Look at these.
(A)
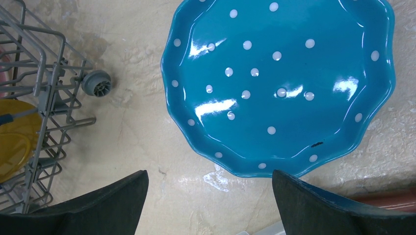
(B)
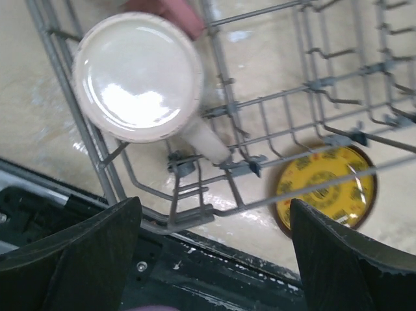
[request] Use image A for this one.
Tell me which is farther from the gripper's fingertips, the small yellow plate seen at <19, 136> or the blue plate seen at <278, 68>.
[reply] the small yellow plate
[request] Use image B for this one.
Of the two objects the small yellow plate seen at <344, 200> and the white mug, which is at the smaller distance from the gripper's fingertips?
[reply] the white mug
